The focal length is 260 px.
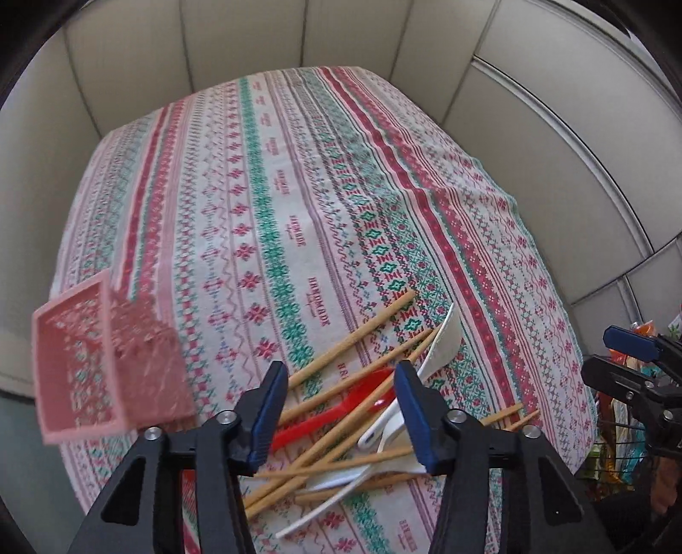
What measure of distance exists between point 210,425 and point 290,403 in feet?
0.381

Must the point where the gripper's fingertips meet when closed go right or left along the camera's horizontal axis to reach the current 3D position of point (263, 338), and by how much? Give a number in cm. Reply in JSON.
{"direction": "left", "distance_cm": 5.9}

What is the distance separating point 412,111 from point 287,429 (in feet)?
1.558

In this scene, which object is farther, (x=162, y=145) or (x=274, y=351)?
(x=162, y=145)

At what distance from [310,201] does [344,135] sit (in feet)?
0.427

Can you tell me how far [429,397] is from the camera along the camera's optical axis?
0.285ft

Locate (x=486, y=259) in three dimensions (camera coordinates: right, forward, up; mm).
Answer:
(154, 250, 42)

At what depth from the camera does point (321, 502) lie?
0.152 metres

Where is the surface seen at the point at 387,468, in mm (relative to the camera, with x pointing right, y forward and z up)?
(33, 162, -124)

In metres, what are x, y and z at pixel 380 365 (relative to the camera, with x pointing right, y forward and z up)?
(0.029, 0.193, -0.050)

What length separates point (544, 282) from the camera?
25.3 centimetres

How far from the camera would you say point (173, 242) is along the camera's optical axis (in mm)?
213

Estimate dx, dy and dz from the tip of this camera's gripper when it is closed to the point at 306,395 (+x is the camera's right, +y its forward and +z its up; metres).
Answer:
(-0.026, 0.051, -0.036)

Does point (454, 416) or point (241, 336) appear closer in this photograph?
point (454, 416)

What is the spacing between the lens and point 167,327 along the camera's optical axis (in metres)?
0.167

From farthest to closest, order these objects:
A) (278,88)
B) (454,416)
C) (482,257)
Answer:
1. (278,88)
2. (482,257)
3. (454,416)

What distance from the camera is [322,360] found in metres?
0.188

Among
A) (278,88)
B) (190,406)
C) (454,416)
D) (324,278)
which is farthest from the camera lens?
(278,88)

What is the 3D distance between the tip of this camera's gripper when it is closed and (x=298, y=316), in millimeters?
81

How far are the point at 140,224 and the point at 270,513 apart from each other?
301mm

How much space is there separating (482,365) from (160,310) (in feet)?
0.936

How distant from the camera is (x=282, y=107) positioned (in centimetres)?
31.3

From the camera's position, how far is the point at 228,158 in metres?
0.262

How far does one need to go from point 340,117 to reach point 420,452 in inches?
15.57

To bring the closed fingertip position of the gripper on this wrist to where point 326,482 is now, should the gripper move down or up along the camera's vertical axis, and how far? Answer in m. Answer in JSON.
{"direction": "down", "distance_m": 0.099}

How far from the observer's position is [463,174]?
11.97 inches

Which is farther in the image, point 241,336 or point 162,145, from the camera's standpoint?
point 162,145
